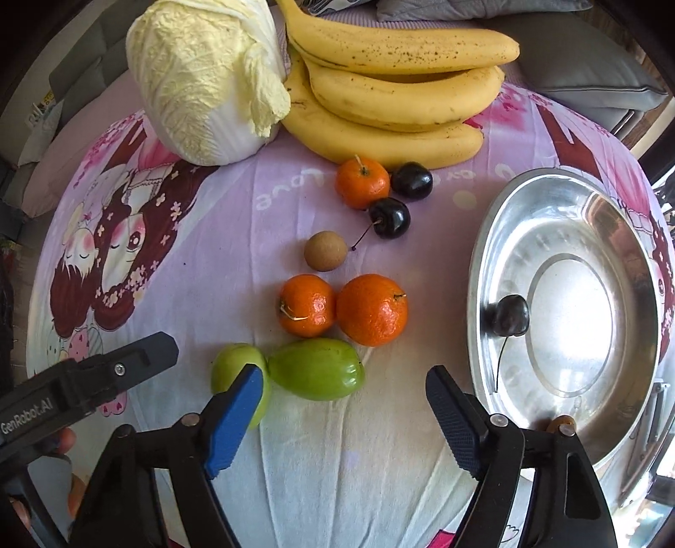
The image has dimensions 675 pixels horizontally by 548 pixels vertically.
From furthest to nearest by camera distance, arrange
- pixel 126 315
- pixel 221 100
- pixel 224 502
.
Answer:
pixel 126 315
pixel 224 502
pixel 221 100

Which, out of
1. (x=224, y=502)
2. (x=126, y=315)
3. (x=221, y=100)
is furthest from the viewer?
(x=126, y=315)

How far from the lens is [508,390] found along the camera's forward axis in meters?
0.138

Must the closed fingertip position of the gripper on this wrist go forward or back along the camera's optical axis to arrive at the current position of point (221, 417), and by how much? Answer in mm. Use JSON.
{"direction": "back", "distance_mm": 60}

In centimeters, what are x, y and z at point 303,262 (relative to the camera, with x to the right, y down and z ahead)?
(-2.6, -2.3, 16.8)

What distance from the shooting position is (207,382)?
0.158 meters

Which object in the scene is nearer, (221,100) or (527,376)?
(221,100)

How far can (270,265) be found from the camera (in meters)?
0.170

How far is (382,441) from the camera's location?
140 mm

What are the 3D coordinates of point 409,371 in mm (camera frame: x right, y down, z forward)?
(40, 45, 148)

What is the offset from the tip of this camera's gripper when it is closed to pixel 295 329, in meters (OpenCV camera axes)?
(-0.027, -0.018, 0.012)

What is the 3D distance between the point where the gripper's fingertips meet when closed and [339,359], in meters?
0.005

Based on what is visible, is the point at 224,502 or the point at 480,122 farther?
the point at 480,122

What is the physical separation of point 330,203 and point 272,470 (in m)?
0.190

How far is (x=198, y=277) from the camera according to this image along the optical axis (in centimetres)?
17.5

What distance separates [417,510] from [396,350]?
115 millimetres

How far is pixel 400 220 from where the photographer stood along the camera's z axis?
15.0cm

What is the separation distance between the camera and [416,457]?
0.135m

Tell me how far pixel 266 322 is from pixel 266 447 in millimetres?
84

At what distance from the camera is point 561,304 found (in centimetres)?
14.4

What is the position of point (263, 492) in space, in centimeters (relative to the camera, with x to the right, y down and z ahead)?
(-5.5, 13.7, 13.7)

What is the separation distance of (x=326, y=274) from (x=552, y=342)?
0.561 feet

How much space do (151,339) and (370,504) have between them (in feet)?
0.536

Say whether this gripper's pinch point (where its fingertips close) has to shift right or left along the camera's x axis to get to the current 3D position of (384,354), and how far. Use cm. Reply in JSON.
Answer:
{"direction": "right", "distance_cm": 2.5}

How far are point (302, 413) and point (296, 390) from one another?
0.078 feet

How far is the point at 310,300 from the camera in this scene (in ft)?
0.452
